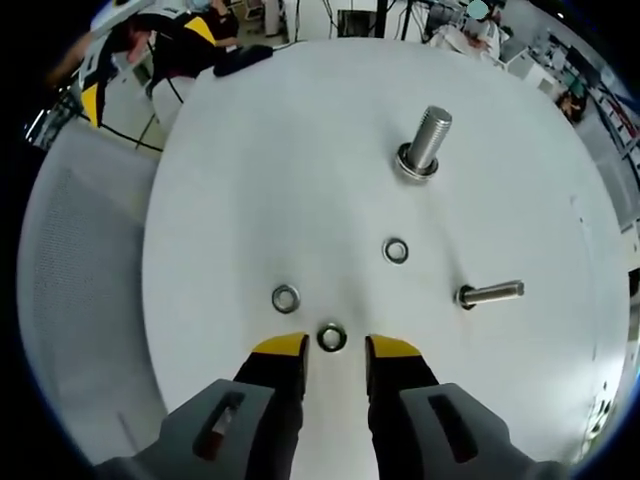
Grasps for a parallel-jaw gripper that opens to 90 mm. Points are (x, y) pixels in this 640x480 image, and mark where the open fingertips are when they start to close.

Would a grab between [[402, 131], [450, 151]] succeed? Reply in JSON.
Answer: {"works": true}

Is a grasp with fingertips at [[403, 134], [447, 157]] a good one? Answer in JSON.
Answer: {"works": true}

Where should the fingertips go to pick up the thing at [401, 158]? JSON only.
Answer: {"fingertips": [[398, 127], [454, 164]]}

